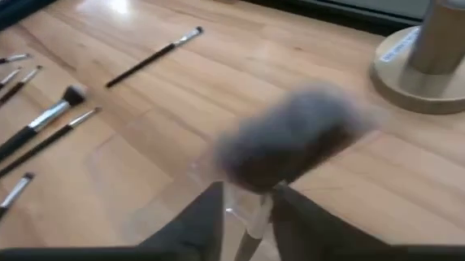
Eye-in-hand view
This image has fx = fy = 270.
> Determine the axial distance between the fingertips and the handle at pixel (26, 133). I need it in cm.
Approximately 18 centimeters
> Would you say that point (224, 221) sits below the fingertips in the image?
Yes
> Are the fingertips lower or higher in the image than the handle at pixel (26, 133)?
Lower
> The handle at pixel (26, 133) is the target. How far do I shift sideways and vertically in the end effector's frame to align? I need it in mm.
Left 232 millimeters, down 32 millimeters
